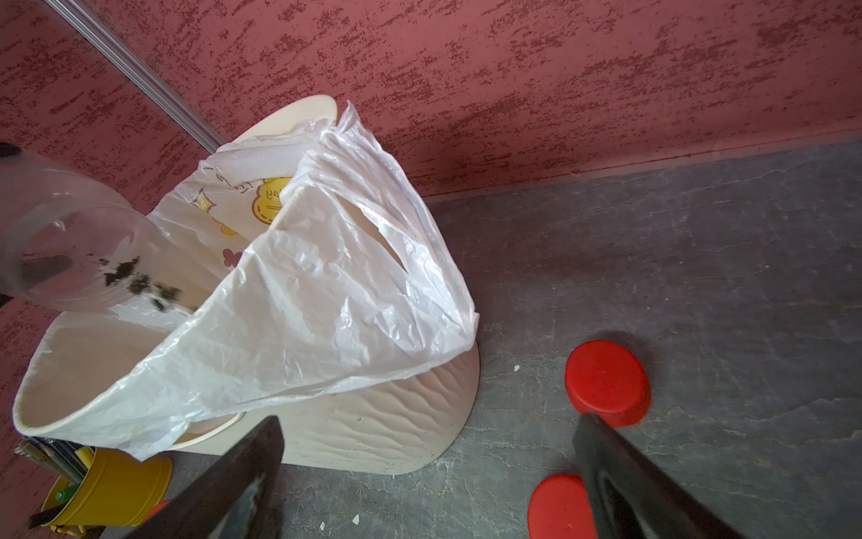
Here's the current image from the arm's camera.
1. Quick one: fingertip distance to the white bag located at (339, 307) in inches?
3.2
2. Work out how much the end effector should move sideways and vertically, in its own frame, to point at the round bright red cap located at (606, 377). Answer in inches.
right 6.4 and down 4.7
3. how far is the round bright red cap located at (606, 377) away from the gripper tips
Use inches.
9.7
